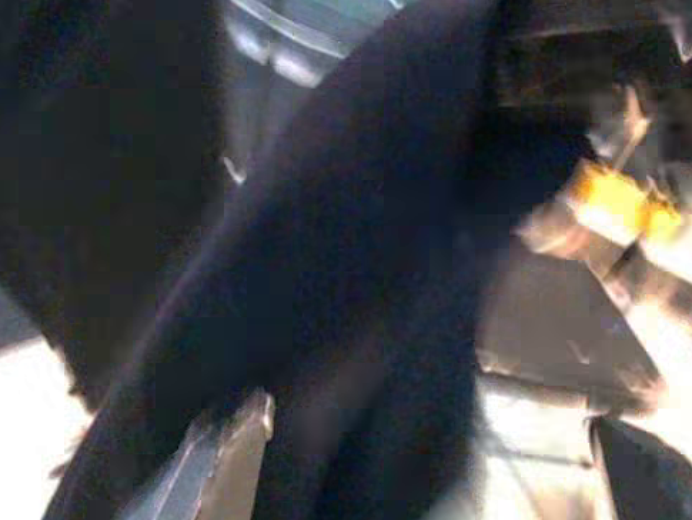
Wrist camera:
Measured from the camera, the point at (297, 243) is 11.3 cm away.
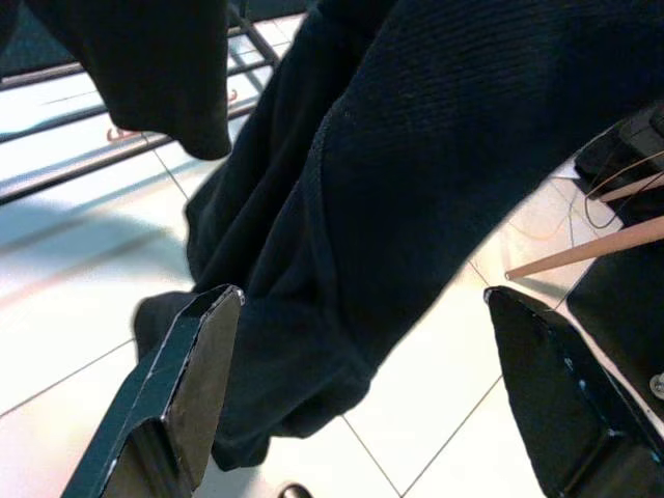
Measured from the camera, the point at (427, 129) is 9.6 cm away.
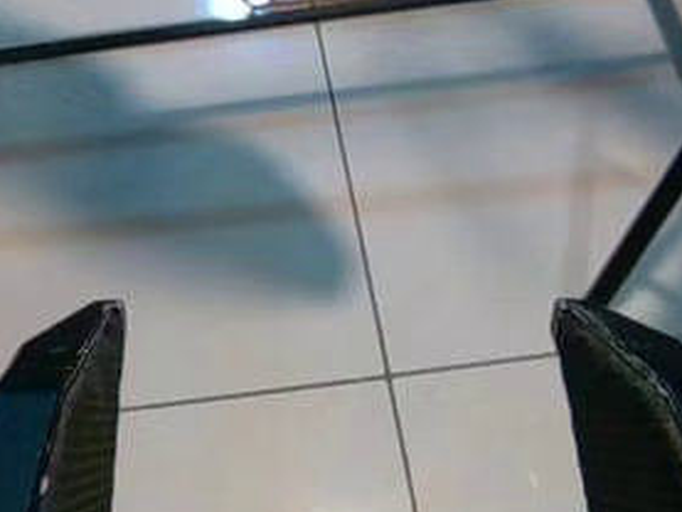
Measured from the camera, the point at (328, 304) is 85.4 cm away.
